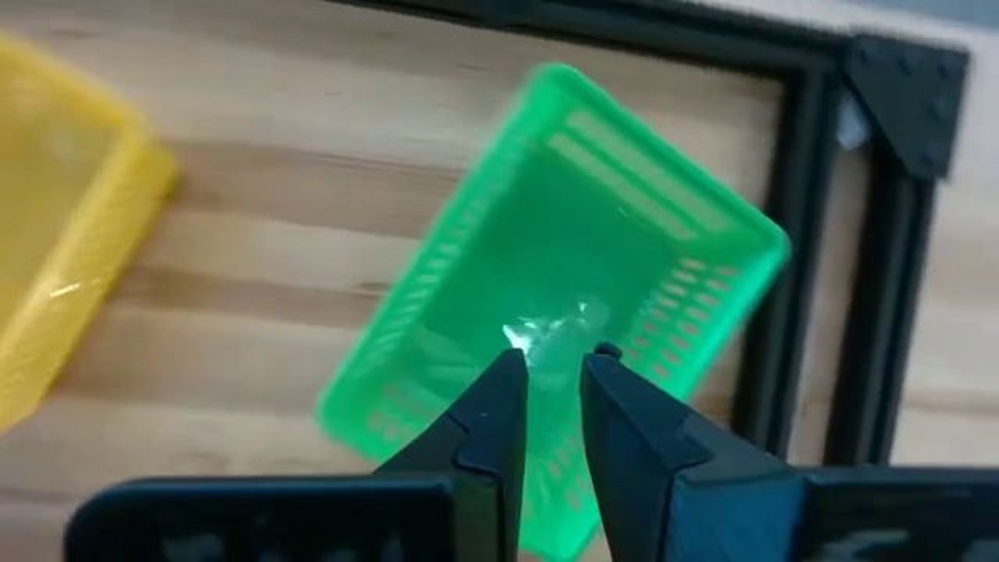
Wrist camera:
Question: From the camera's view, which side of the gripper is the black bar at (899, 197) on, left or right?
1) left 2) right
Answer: 2)

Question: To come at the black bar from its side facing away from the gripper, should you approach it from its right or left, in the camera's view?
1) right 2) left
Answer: 1)

